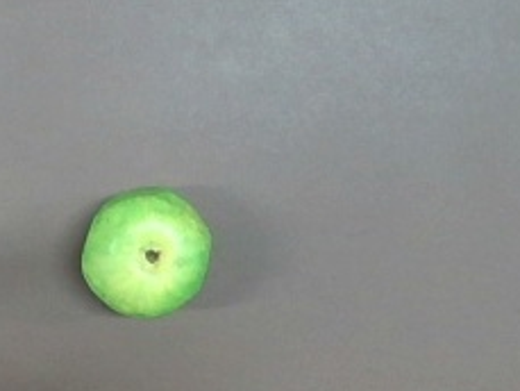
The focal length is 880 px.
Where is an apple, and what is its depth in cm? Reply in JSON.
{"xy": [148, 242], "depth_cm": 49.4}
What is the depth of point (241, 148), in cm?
55.4
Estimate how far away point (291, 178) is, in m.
0.56
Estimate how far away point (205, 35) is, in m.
0.54
